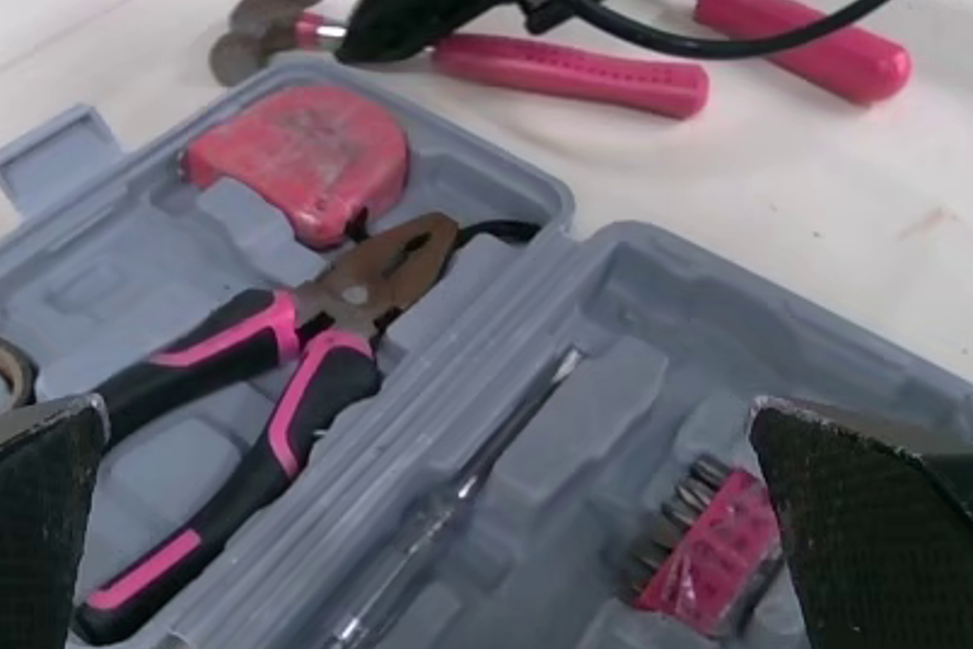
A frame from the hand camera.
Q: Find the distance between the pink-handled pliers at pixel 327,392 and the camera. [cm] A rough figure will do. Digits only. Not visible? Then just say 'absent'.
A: 24
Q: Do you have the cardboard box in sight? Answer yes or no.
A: no
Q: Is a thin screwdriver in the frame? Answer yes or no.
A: yes
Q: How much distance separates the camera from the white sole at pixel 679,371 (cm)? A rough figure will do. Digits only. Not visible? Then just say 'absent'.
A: absent
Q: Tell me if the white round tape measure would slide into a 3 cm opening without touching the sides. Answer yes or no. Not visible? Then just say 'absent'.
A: absent
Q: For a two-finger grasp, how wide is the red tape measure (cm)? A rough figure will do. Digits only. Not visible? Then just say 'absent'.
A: 6
